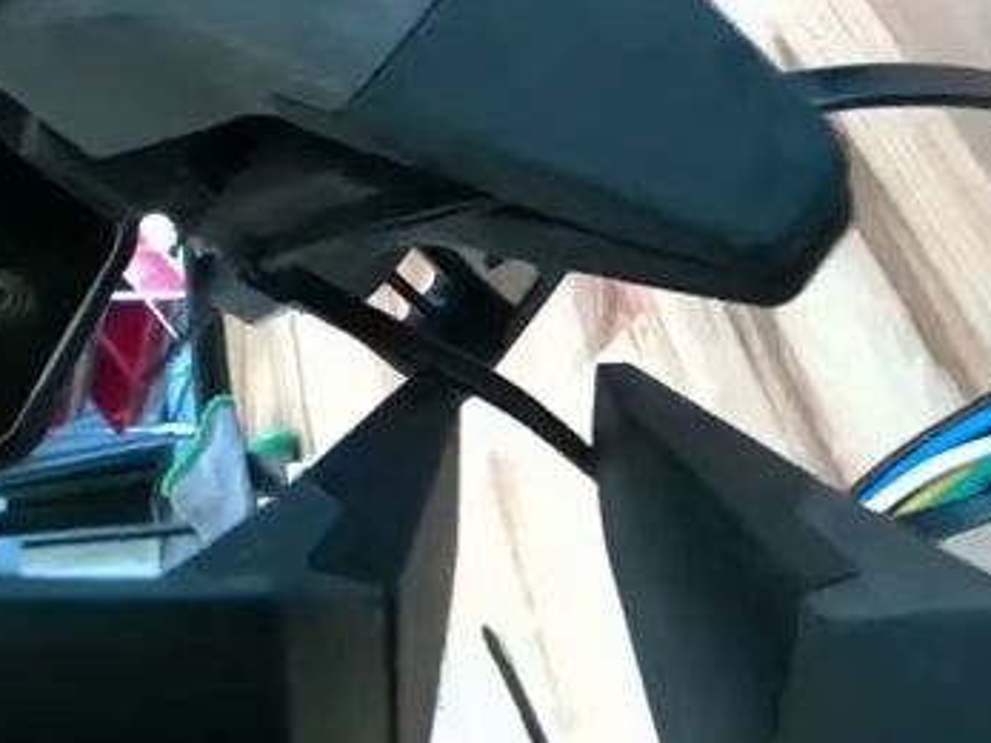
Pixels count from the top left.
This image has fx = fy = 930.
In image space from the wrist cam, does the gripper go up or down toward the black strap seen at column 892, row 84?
up
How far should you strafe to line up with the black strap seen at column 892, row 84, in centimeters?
3.4 centimetres right
